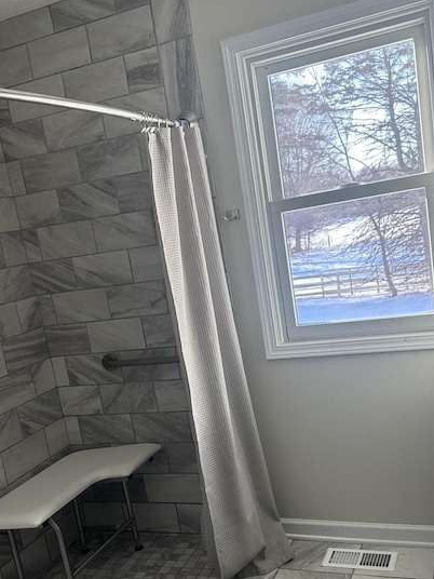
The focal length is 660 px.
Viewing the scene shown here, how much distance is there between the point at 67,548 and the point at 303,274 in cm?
177

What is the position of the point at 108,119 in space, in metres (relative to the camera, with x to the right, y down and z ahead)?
(-0.47, -0.73, 2.92)

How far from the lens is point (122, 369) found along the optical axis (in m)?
3.09

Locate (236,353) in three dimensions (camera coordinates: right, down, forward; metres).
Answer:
(0.08, 0.27, 2.73)

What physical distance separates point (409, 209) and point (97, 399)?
1.67m

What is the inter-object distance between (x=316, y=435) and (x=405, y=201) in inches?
40.8

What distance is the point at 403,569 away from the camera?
2.52 meters

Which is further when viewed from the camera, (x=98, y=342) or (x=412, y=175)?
(x=98, y=342)

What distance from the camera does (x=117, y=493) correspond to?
3171 millimetres

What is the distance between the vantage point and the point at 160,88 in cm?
283

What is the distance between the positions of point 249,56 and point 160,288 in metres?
1.03

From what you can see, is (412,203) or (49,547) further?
(49,547)

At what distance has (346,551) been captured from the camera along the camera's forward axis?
2713 millimetres

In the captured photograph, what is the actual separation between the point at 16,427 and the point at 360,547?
1614mm

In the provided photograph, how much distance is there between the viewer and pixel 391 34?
253 centimetres

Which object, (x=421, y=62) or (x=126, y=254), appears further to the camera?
(x=126, y=254)

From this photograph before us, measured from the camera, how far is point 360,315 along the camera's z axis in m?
2.72

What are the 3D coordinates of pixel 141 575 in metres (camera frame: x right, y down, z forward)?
(-0.33, 1.26, 2.78)

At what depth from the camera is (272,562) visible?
2683 mm

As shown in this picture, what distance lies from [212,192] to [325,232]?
1.65 ft

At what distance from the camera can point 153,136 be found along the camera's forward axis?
2.51 meters
